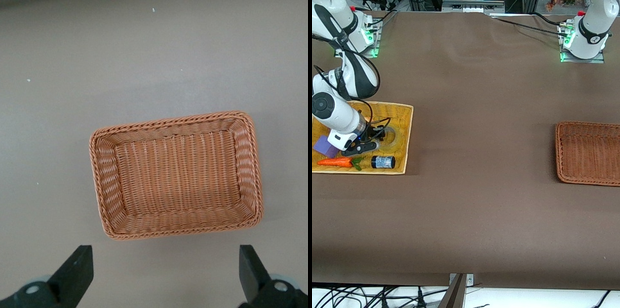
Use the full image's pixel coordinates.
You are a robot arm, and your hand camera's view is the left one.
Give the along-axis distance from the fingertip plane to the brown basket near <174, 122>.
~13.9 inches

